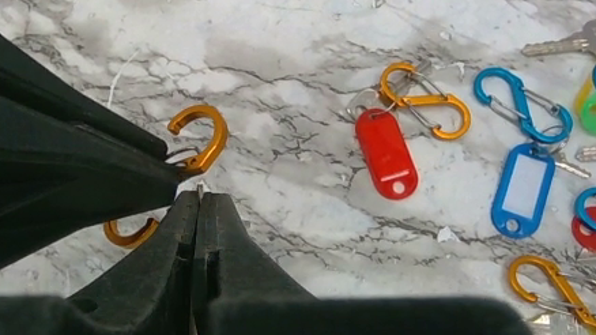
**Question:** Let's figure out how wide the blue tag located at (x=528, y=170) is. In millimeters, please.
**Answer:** 22 millimeters.

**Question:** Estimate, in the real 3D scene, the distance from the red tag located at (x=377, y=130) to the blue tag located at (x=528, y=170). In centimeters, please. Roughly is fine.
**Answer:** 7 centimeters.

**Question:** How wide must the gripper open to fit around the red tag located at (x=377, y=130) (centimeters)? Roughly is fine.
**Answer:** 2 centimeters.

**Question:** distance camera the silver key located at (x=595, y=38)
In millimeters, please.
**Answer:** 279 millimeters.

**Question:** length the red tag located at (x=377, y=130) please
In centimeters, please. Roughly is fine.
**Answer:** 5 centimeters.

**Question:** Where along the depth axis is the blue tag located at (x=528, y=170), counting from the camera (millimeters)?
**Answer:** 261 millimeters.

